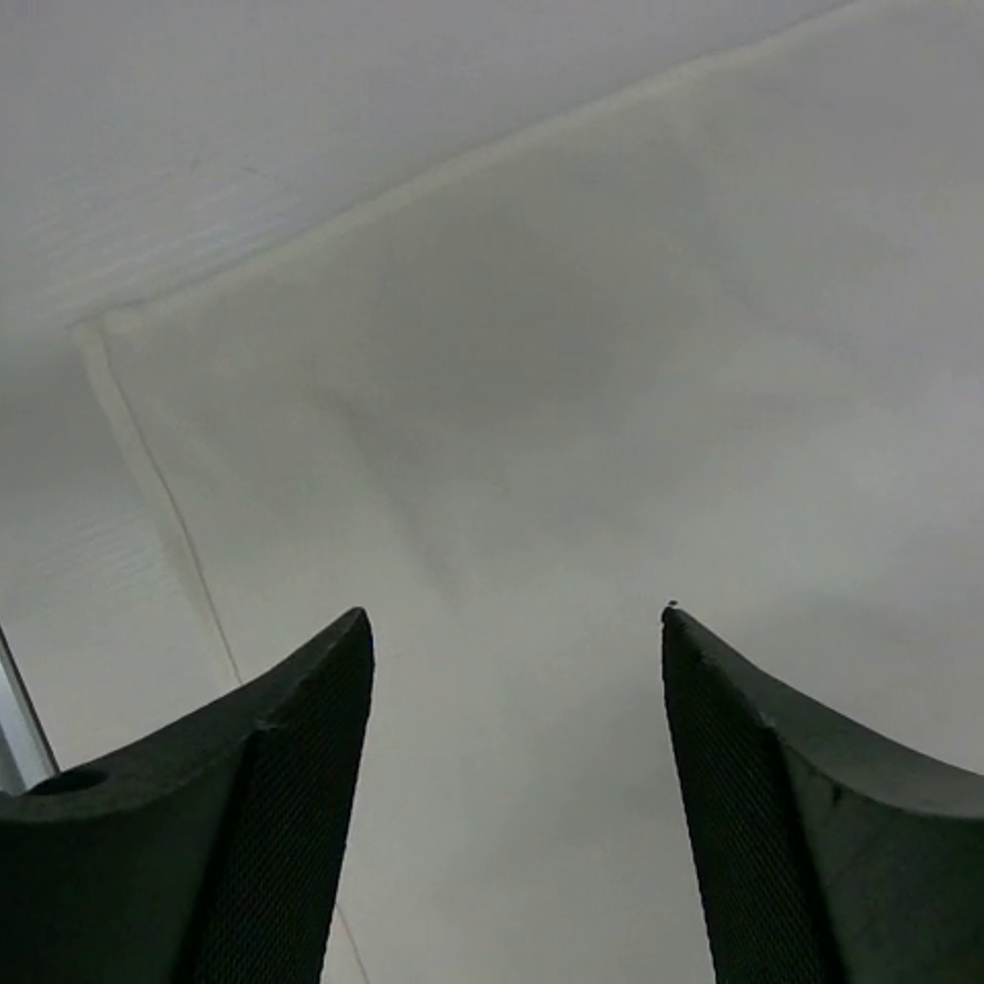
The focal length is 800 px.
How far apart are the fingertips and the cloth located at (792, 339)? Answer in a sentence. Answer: Distance is 20.9 cm.
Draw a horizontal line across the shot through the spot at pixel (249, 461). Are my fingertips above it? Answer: No.
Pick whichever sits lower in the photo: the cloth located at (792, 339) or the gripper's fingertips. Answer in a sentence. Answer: In the photo, the gripper's fingertips appear lower than the cloth located at (792, 339).
